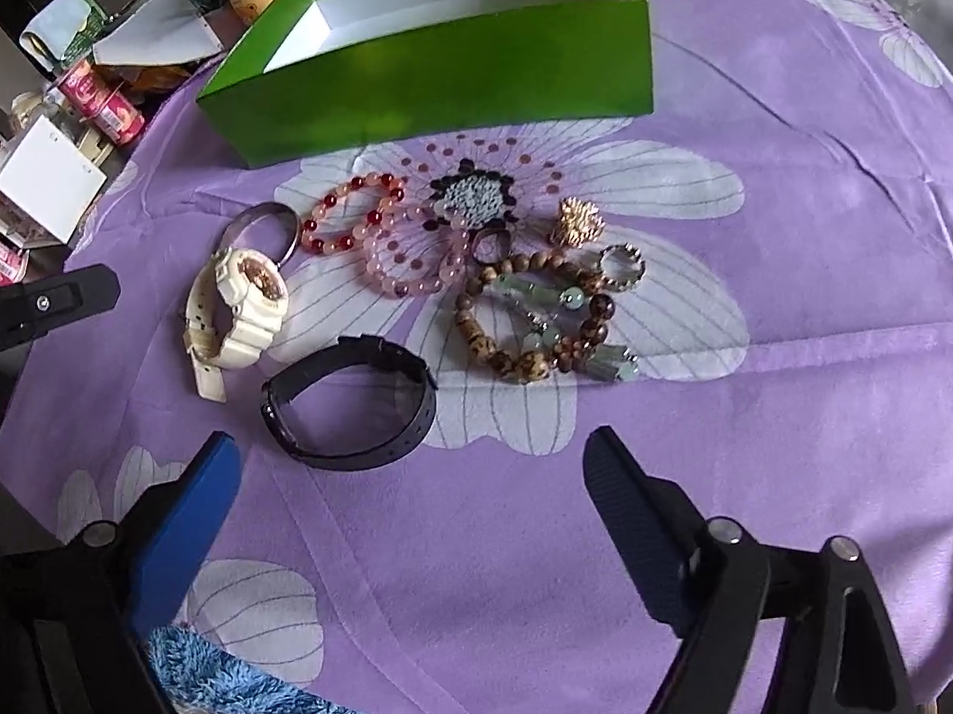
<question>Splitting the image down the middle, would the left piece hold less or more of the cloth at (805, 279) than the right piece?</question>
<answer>less</answer>
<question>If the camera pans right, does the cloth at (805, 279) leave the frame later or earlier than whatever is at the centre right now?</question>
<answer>later</answer>
